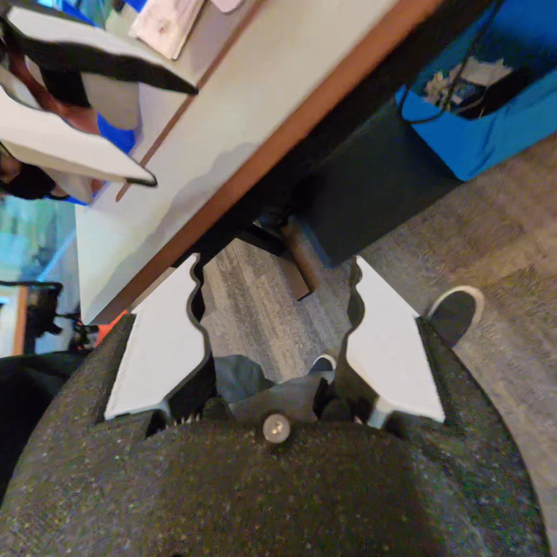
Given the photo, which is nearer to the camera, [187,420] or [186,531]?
[186,531]

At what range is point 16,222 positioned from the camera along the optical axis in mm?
3975

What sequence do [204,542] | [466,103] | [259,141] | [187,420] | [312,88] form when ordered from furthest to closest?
[466,103] → [259,141] → [312,88] → [187,420] → [204,542]

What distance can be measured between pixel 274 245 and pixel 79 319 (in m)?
1.832

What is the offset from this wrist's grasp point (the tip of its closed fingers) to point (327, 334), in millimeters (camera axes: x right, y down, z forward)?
(207, 249, 828)

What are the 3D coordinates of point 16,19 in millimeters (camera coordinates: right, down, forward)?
(-153, -152, 137)

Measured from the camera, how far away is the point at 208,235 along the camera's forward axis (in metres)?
0.389

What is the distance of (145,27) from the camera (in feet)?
1.277

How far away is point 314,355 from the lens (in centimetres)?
99.5

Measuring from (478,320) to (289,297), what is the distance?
0.685 meters

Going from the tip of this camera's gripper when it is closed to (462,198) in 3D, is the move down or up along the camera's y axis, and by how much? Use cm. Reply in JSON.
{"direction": "up", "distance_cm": 26.0}

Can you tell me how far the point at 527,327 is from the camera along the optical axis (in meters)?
0.673

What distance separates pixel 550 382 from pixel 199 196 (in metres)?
0.980

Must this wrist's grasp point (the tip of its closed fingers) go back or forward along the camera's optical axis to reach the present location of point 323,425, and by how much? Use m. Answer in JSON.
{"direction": "back", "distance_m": 0.100}

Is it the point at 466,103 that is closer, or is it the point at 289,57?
the point at 289,57

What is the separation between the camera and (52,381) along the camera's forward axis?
25.2 cm

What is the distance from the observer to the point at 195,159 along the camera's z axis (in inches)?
11.59

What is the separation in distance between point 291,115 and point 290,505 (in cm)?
26.9

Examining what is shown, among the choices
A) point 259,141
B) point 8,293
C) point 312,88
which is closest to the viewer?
point 312,88

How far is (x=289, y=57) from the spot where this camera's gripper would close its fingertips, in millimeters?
220

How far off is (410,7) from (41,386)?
0.493 metres

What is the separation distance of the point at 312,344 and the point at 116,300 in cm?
80.1

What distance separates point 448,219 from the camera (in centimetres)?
81.6

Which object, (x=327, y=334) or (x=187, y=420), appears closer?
(x=187, y=420)

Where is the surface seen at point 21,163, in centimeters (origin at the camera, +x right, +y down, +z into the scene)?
(-15.3, -6.9, 13.9)

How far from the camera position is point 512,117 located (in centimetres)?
56.4

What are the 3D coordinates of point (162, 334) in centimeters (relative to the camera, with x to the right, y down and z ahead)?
(-3.9, 1.9, 7.9)
